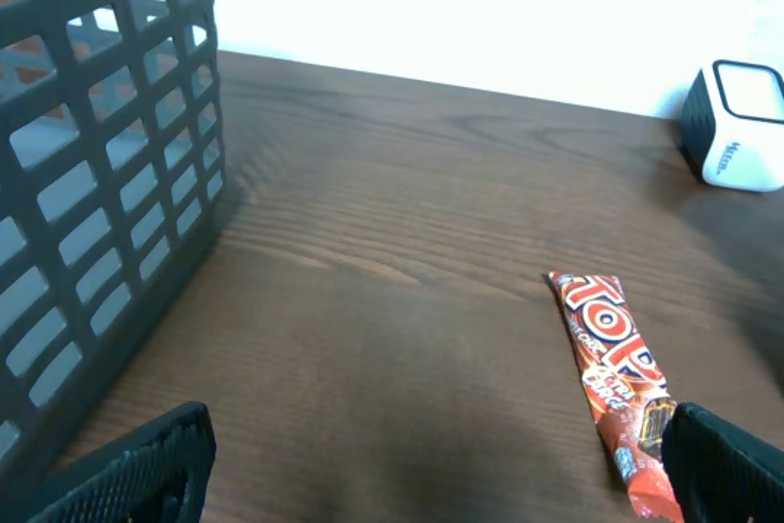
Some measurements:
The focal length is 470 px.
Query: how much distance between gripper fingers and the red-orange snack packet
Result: Around 7.4 inches.
